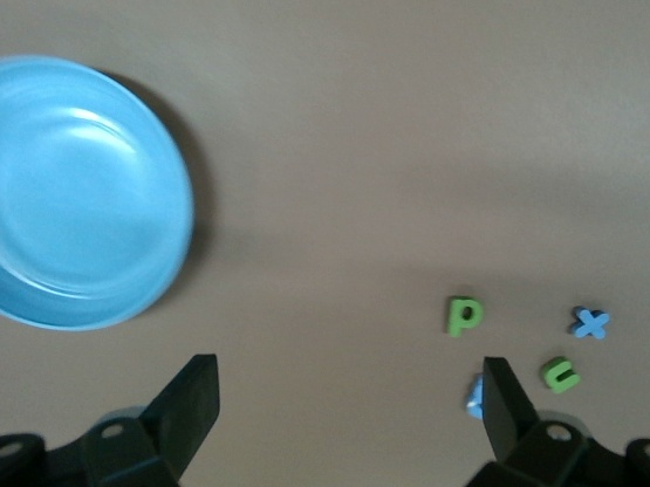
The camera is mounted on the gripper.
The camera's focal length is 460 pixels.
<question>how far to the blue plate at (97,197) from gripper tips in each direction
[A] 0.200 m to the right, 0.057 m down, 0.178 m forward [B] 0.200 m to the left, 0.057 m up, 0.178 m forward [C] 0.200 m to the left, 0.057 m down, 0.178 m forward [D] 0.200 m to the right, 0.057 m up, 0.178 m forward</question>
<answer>B</answer>
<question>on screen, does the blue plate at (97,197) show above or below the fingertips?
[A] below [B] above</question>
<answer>B</answer>
